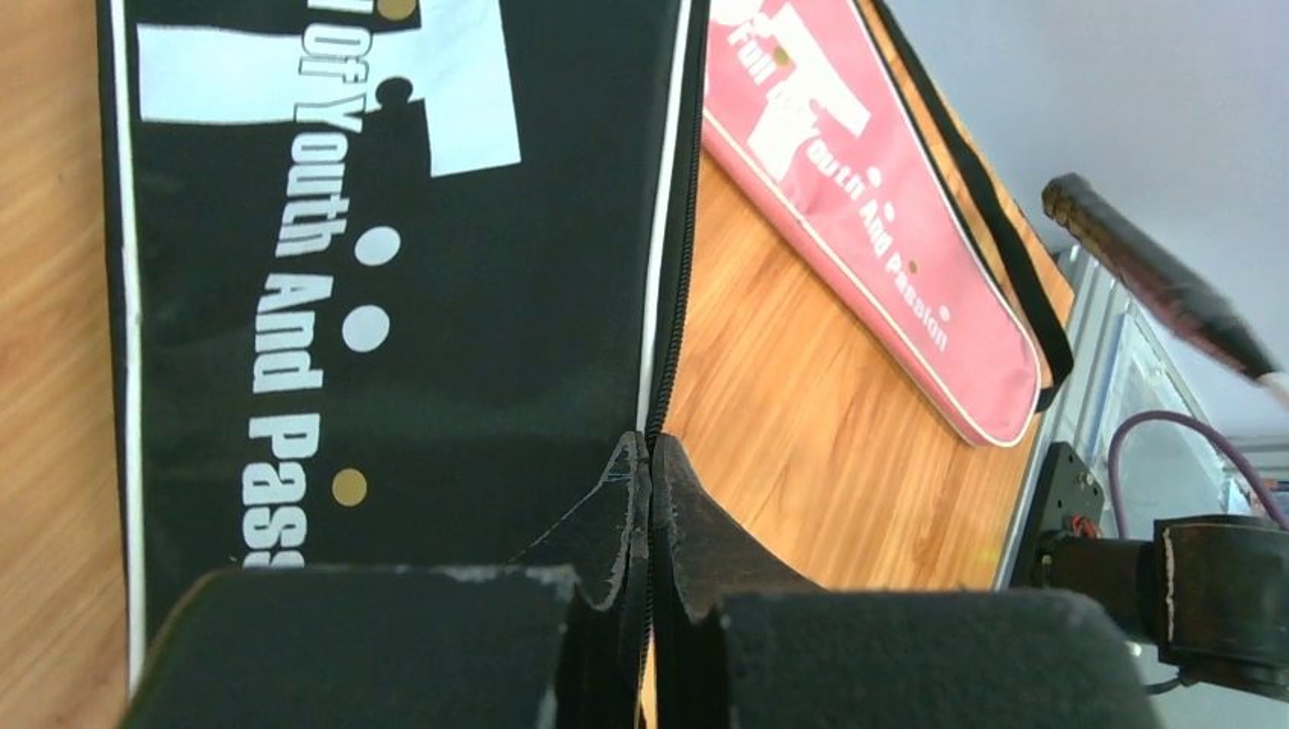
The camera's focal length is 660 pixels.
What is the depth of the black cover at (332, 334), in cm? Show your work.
Physical span ≈ 15.9 cm
Edge pixels: (114, 334), (677, 334)
Span in the image = 677 − 114 = 563 px
Distance from the camera = focal length × physical span ÷ span in the image = 660 × 15.9 ÷ 563 = 18.6 cm
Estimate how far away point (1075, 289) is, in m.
0.556
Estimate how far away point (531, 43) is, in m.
0.194
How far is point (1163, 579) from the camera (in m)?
0.359
